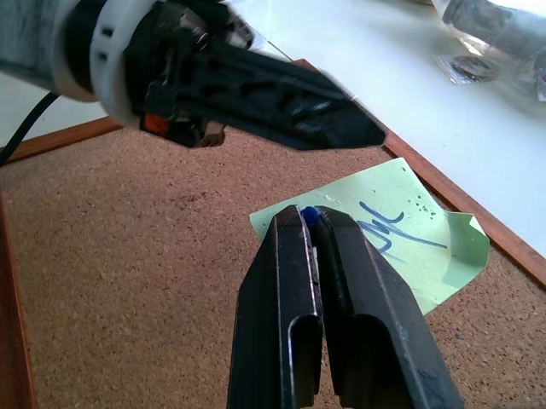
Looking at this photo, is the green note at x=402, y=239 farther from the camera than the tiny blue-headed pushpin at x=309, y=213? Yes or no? Yes
